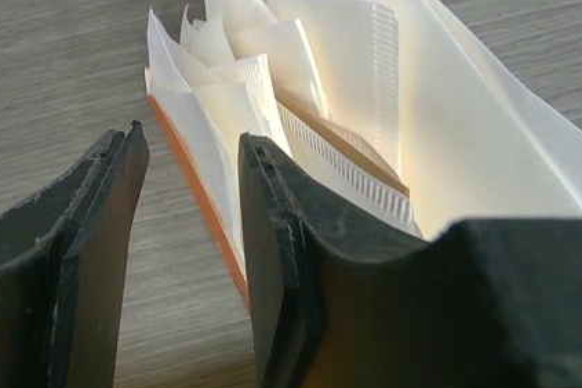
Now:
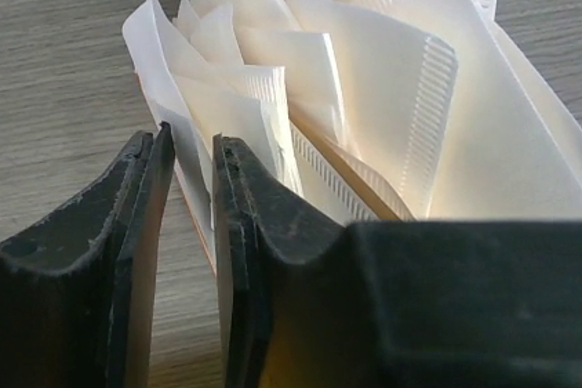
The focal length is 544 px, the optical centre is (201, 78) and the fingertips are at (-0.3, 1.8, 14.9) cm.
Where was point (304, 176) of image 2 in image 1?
[295, 148]
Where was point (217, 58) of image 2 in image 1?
[213, 62]
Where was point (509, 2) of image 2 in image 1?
[486, 7]
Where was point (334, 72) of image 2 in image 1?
[308, 52]
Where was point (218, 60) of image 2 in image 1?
[214, 62]
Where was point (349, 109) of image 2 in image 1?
[325, 82]
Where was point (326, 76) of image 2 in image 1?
[302, 57]
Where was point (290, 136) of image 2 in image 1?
[277, 112]
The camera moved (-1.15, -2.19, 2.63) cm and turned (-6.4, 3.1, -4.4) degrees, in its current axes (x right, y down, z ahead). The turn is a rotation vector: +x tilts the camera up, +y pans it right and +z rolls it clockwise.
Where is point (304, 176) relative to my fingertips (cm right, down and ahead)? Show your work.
In image 1: (295, 148)
Lens distortion: small
Without the rotation = (295, 148) rotated by (6.4, -3.1, 4.4) degrees = (261, 92)
Disparity in y = 92 − 176 = -84 px
Pixels from centre = 92 − 78 = 14 px
Depth = (focal length × move down − pixels from centre × move ahead) / disparity = (544 × (-2.19) − 14 × 2.63) / (-84) = (-1191.36 − 36.82) / (-84) = -1228.18 / (-84) = 14.6 cm
Right of the camera = (x − centre x) × depth / focal length = (304 − 201) × 14.6 / 544 = 2.8 cm
Down from the camera = (y − centre y) × depth / focal length = (176 − 78) × 14.6 / 544 = 2.6 cm
Offset = (right, down, depth) − fingertips = (2.8, 2.6, 14.6) − (-0.3, 1.8, 14.9) = (3.1, 0.8, -0.3) cm
Between the fingers? maybe
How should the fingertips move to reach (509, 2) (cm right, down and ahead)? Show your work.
In image 1: (486, 7)
Lens distortion: small
Without the rotation = (486, 7) rotated by (6.4, -3.1, 4.4) degrees = (461, -32)
Disparity in x = 461 − 509 = -48 px
Pixels from centre = 461 − 201 = 260 px
Depth = (focal length × move right − pixels from centre × move ahead) / disparity = (544 × (-1.15) − 260 × 2.63) / (-48) = (-625.6 − 683.8) / (-48) = -1309.4 / (-48) = 27.3 cm
Right of the camera ≈ 15.7 cm
Down from the camera ≈ -3.9 cm
Offset = (right, down, depth) − fingertips = (15.7, -3.9, 27.3) − (-0.3, 1.8, 14.9) = (16.0, -5.7, 12.4) cm
Between the fingers? no
